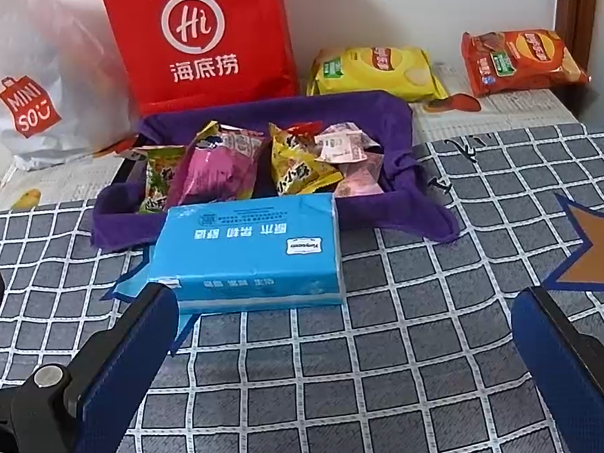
(1) Would lifting the orange bag at (503, 60) straight up in the picture leave it on the right side of the image?
Solution: Yes
(2) In a top-bottom mirrored copy of this photo, which side shows the orange bag at (503, 60), left or right?
Solution: Right
